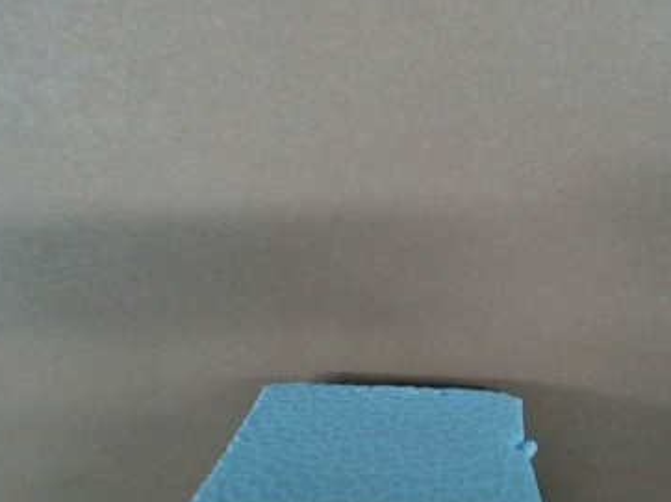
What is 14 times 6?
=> It's 84.
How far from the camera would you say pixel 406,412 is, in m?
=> 0.150 meters.
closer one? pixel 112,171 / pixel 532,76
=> Pixel 532,76, by the look of it.
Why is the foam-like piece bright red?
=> It isn't red; the foam-like piece is light blue.
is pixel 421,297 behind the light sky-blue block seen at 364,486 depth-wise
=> Yes
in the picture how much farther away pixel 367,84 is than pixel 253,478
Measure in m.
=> It's 0.031 meters deeper.
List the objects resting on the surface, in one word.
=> Foam
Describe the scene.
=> A plain brownish-grey surface fills most of the view, with soft, broad shadows across it. At the bottom edge is a light blue, foam-like piece with a bumpy texture and slightly rough edges, partly cut off by the frame.
